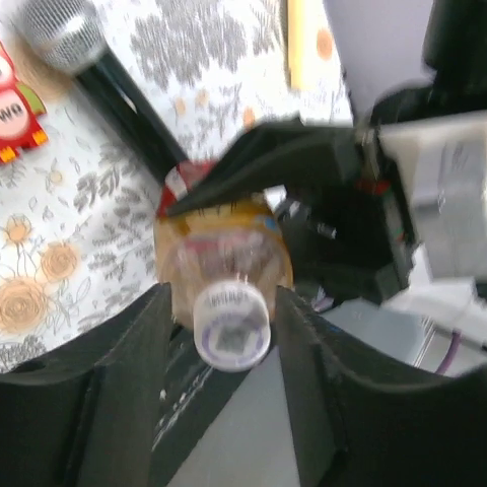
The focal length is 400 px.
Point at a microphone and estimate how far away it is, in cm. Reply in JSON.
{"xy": [62, 30], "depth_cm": 24.4}
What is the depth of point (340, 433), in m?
0.065
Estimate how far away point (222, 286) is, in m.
0.159
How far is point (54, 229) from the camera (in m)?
0.300
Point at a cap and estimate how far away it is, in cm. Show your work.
Pixel: (230, 308)
Edge pixels: (230, 280), (233, 371)
Apparent size = √((233 - 230)² + (371 - 280)²) = 91 px
Actual size ≈ 3.6 cm
Depth = focal length × actual size / apparent size = 400 × 3.6 / 91 = 15.8 cm
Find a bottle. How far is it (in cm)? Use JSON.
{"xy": [221, 256], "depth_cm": 18.0}
